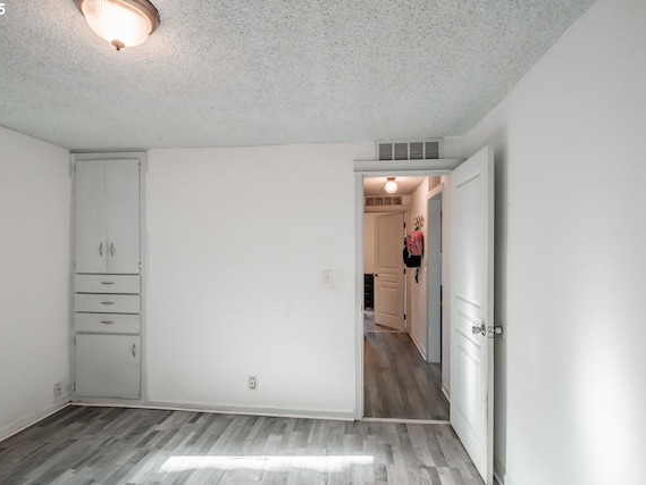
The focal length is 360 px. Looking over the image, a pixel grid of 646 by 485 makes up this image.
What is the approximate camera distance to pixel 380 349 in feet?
17.7

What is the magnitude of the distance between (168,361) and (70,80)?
245cm

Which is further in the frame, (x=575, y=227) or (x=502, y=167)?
(x=502, y=167)

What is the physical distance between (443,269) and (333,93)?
8.26 feet

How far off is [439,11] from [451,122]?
1437mm

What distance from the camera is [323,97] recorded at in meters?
2.23

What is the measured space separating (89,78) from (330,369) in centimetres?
276

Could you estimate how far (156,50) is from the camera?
1.67 metres

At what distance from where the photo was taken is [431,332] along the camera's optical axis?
4742mm

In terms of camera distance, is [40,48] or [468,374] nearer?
[40,48]

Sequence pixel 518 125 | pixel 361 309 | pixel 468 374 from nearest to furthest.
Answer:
pixel 518 125, pixel 468 374, pixel 361 309

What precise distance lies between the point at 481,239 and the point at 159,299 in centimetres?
283

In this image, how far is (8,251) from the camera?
9.26 ft

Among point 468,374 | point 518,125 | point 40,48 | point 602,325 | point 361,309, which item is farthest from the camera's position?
point 361,309

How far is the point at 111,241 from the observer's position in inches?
134

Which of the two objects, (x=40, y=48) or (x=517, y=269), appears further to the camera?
(x=517, y=269)

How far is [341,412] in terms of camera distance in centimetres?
318

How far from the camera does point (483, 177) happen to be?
2.32 meters

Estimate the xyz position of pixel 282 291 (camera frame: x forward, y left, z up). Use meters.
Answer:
(3.27, 0.38, -0.45)

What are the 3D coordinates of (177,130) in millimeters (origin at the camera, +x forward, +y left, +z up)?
(2848, 1164, 899)

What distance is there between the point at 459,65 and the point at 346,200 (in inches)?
60.7

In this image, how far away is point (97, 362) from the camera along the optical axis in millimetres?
3401

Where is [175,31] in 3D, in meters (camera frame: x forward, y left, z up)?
(1.52, 0.63, 0.90)
